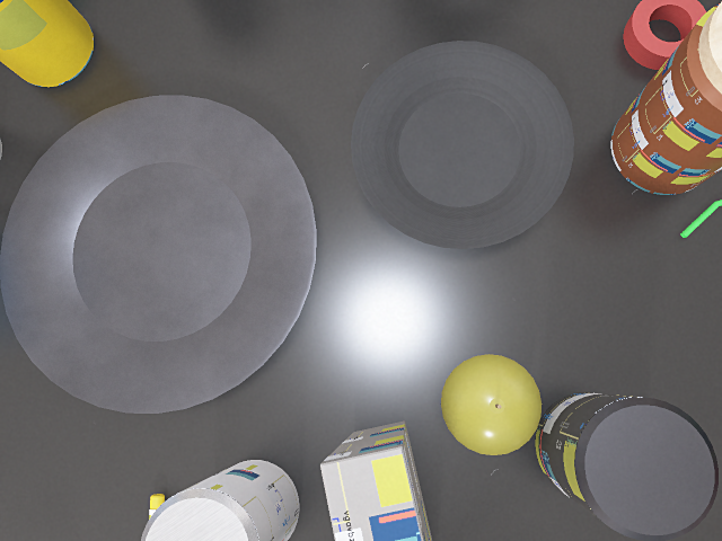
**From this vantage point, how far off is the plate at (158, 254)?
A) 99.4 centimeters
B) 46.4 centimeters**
B)

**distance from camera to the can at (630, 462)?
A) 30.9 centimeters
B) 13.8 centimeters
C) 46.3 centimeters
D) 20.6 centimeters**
A)

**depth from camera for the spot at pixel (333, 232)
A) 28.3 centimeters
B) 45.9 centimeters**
B)

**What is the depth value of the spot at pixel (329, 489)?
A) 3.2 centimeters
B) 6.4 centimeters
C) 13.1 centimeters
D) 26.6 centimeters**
D)

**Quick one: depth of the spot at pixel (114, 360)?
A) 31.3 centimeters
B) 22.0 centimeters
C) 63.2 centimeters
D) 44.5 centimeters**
D)

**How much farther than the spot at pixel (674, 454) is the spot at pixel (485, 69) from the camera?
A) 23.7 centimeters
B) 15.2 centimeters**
B)

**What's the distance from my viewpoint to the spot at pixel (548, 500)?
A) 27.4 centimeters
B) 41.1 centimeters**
B)

